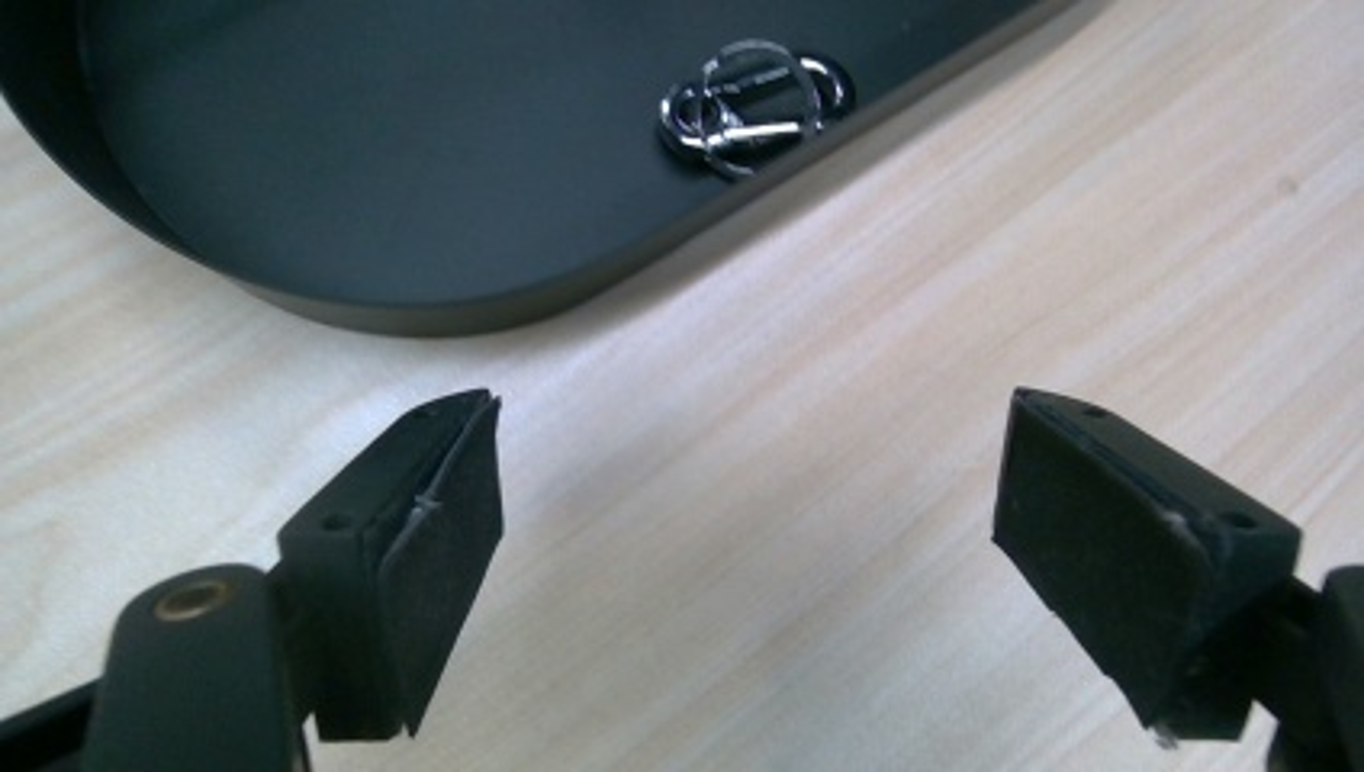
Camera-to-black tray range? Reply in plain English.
The camera is 16.0 centimeters from the black tray.
